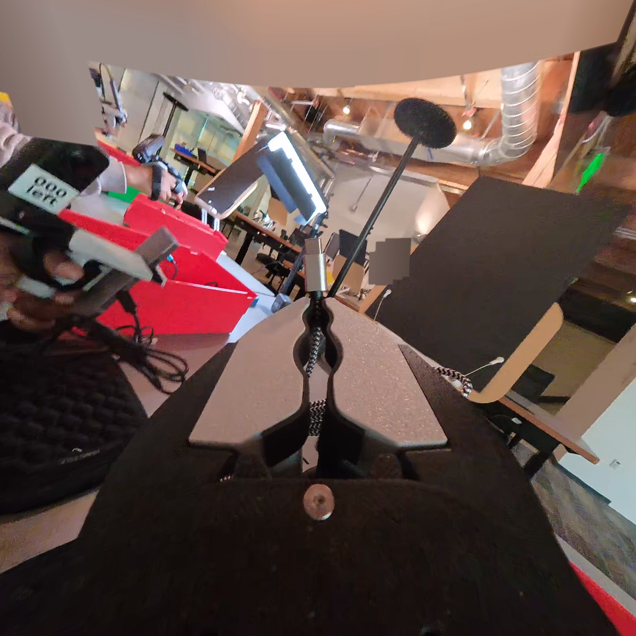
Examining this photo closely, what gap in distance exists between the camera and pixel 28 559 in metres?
0.154

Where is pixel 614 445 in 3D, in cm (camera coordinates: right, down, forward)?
(359.3, 154.9, 323.6)

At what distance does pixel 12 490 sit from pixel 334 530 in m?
0.252

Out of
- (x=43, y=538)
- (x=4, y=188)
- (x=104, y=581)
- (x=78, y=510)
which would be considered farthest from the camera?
(x=4, y=188)

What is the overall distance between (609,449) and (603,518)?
0.941 metres

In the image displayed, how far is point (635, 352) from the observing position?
11.890 ft

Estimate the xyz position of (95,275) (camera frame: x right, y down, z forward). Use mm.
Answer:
(-191, -36, 228)

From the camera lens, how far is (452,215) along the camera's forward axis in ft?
2.085

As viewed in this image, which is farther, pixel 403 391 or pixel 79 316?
pixel 79 316

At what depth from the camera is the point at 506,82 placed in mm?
1969

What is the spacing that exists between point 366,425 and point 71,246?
240 millimetres

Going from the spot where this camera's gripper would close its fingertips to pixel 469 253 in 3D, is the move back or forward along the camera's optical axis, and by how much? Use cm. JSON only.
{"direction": "forward", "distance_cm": 43.6}

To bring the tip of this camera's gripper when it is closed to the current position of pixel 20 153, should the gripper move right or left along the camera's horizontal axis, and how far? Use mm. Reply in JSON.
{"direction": "left", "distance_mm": 252}

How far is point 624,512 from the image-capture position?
312.3 cm

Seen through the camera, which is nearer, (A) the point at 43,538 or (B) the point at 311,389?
(A) the point at 43,538

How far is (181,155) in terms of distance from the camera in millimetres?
4000

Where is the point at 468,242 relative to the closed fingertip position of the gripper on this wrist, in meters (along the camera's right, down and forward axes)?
(0.334, -0.160, 0.447)

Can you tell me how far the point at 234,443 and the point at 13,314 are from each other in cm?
26.8

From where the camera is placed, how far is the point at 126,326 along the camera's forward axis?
35.3 cm

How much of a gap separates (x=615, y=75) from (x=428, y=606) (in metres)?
3.341

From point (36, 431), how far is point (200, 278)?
46.0 cm

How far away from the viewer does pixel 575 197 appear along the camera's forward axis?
53.3cm

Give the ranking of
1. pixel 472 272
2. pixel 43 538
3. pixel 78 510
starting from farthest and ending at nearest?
pixel 472 272
pixel 78 510
pixel 43 538

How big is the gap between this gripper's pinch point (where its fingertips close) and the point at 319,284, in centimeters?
2.2

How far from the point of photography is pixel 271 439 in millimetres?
67

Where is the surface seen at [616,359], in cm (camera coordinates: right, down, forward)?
(439.7, 61.7, 392.9)

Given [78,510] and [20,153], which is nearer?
[78,510]
